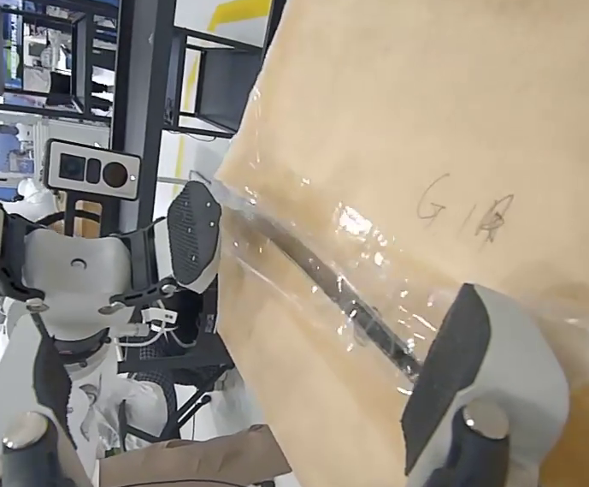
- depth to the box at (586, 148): 11.8 cm
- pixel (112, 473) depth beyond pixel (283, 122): 58.3 cm
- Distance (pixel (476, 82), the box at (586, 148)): 4.5 cm
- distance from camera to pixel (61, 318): 23.1 cm
